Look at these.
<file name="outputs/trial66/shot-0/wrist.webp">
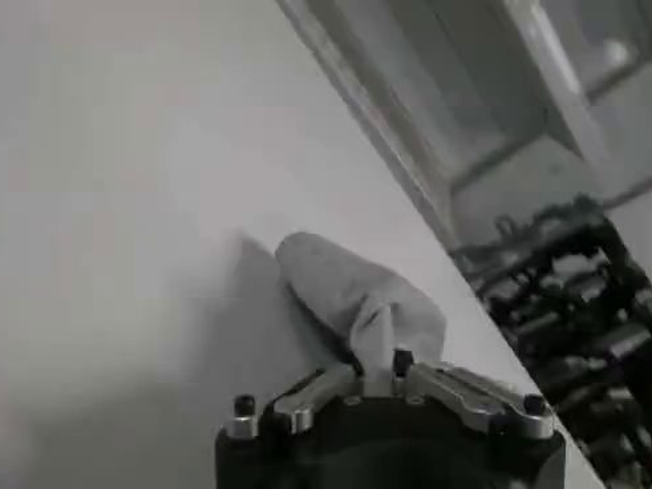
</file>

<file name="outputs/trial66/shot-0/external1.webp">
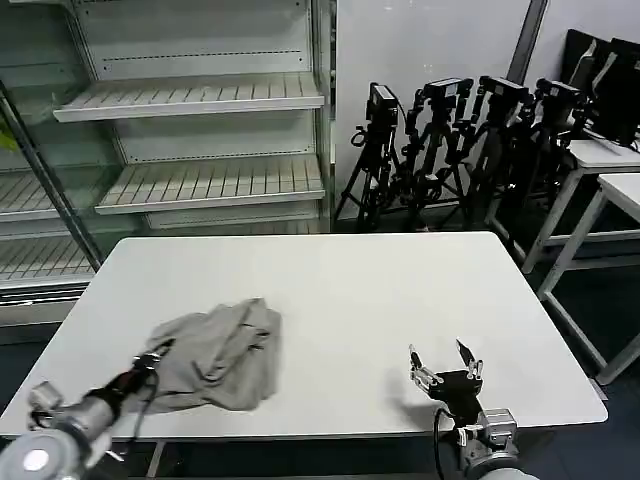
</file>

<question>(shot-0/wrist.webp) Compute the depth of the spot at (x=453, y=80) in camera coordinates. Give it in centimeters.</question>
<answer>Its depth is about 119.4 cm.</answer>
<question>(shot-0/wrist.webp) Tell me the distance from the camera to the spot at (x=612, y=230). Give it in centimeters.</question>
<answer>Depth: 106.3 cm.</answer>
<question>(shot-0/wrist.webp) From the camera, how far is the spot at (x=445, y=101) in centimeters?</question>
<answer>Maybe 122.5 cm.</answer>
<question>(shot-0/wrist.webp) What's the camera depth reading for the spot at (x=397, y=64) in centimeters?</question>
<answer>It's 119.9 cm away.</answer>
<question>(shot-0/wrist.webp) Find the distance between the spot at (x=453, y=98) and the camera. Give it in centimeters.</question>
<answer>Close to 121.8 cm.</answer>
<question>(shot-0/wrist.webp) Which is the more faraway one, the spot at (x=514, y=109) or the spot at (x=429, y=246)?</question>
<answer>The spot at (x=514, y=109) sits farther back.</answer>
